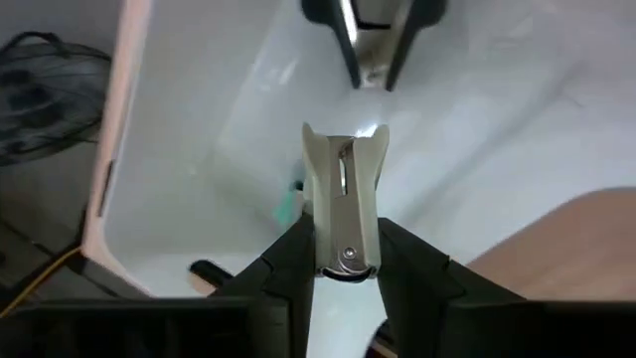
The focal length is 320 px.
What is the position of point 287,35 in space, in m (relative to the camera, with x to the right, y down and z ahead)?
(-0.016, -0.070, 0.154)

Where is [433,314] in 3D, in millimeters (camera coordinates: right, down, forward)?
(23, 27, 65)

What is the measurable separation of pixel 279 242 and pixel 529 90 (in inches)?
5.04

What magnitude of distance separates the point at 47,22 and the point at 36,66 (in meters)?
0.258

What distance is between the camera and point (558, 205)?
16.1 cm

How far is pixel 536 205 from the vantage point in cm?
16.4

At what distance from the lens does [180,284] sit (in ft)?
0.532

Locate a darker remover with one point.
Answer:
[370, 36]

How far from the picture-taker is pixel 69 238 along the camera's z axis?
187.7cm

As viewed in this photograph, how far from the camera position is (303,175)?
0.192 m

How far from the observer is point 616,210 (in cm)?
15.4

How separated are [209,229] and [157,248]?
0.090 ft

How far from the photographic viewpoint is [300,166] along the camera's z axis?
19.0 centimetres

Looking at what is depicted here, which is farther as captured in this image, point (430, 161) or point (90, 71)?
point (90, 71)

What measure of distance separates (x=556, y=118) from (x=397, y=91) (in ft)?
0.233

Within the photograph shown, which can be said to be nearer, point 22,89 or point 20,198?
point 22,89

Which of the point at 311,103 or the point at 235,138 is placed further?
the point at 235,138

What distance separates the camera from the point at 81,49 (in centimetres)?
118.4
